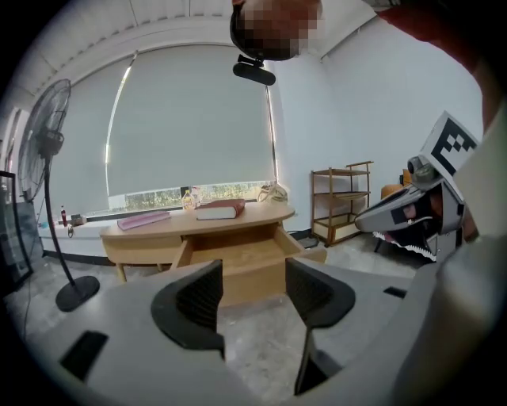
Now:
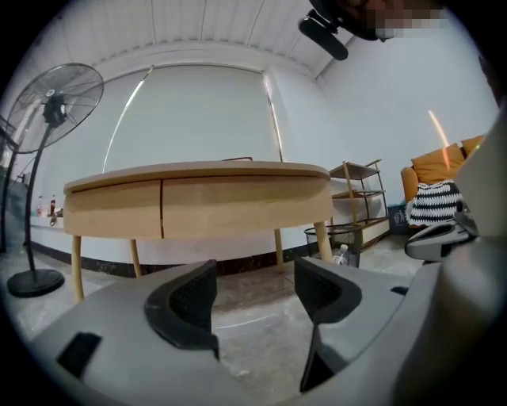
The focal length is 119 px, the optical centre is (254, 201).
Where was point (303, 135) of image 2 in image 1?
[297, 130]
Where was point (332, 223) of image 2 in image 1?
[313, 217]
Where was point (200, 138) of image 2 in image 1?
[193, 135]
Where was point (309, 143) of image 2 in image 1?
[302, 138]
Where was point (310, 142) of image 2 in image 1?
[303, 137]
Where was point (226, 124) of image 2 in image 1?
[218, 117]
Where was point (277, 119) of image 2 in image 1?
[272, 107]
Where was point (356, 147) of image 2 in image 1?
[352, 141]
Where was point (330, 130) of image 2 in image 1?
[328, 121]
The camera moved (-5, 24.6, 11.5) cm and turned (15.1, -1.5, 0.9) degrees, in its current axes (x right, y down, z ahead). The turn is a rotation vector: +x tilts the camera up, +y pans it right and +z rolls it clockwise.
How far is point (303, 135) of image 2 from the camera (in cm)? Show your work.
In image 1: (297, 130)
Lens distortion: too large to triangulate
Depth ≈ 105.3 cm
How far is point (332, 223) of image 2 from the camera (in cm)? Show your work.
In image 1: (313, 217)
Lens distortion: too large to triangulate
Depth ≈ 94.8 cm
